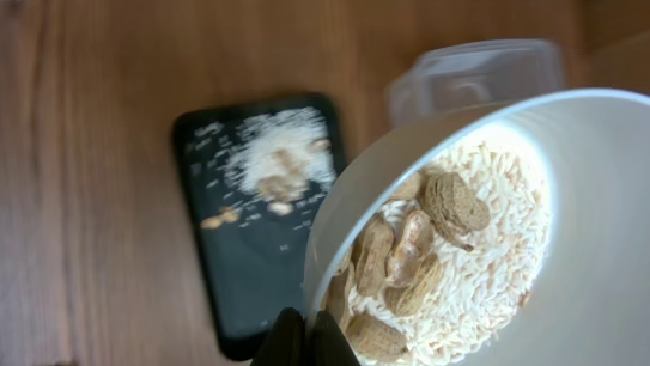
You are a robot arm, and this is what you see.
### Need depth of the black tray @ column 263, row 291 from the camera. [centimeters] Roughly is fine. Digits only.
45

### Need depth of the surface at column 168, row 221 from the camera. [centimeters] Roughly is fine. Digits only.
42

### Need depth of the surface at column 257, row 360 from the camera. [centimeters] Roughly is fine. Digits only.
7

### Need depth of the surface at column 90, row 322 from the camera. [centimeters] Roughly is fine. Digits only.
40

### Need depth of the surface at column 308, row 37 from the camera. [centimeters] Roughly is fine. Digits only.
48

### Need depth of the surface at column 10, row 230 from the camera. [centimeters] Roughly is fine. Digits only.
38

